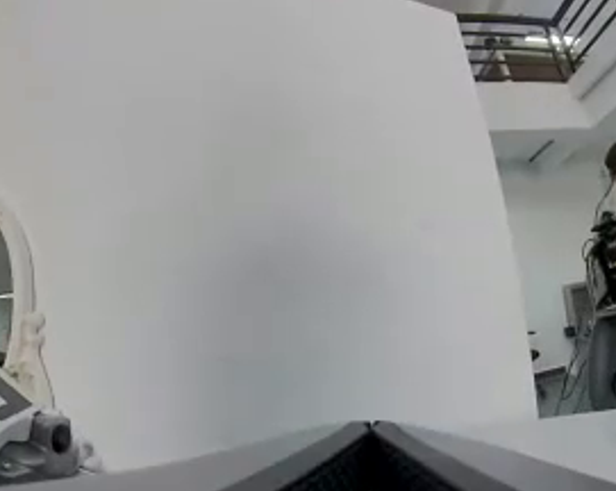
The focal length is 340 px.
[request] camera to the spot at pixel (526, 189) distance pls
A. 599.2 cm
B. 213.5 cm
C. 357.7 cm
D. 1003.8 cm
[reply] C
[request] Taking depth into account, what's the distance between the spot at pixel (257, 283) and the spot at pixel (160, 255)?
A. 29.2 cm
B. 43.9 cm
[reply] A
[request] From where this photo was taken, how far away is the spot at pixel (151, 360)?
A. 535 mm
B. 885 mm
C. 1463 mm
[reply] B
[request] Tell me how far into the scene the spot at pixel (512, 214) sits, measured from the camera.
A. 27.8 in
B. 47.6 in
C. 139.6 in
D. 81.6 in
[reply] C
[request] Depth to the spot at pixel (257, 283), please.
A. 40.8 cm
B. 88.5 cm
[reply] B
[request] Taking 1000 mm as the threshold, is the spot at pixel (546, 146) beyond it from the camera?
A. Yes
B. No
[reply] A
